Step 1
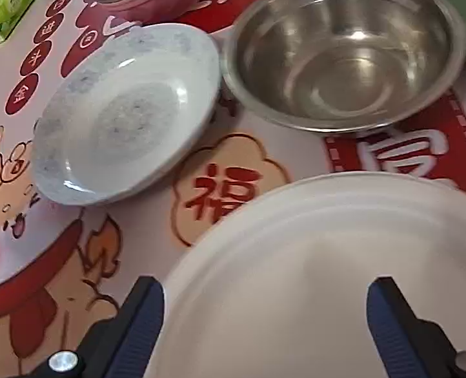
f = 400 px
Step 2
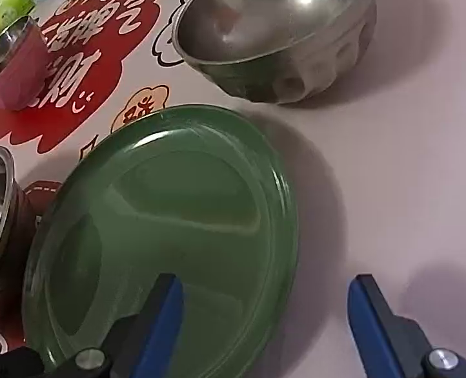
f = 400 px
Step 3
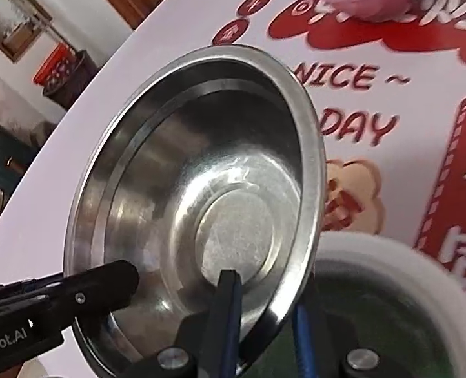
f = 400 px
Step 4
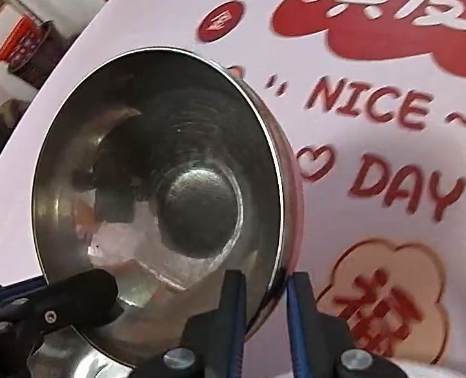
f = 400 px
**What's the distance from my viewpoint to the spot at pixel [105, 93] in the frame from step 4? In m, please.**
approximately 0.164 m

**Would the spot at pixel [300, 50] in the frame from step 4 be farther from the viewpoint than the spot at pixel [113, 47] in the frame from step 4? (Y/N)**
N

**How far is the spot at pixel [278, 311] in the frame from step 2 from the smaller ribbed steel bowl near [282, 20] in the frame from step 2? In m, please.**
approximately 0.159 m

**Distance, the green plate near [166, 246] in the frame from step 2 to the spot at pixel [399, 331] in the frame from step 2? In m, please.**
approximately 0.134 m

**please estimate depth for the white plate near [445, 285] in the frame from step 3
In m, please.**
approximately 0.190 m

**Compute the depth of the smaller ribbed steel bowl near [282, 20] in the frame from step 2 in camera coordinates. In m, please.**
approximately 0.212 m

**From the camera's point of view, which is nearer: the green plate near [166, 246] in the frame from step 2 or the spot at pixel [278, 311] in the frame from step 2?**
the spot at pixel [278, 311] in the frame from step 2

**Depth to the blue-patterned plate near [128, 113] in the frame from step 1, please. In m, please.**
approximately 0.316 m

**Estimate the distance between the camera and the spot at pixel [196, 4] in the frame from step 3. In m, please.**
approximately 0.637 m

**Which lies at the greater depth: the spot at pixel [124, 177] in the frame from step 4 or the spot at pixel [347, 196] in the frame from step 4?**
the spot at pixel [347, 196] in the frame from step 4

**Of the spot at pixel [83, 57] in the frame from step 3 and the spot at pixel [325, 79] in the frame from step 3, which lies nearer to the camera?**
the spot at pixel [325, 79] in the frame from step 3

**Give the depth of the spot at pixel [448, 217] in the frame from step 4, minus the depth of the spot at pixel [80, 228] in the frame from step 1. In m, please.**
-0.083 m

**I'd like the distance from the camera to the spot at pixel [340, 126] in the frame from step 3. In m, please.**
approximately 0.319 m

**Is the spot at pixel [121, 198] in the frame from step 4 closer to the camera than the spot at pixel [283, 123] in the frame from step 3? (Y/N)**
N

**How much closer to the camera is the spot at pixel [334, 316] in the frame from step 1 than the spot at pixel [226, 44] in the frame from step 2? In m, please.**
0.030 m

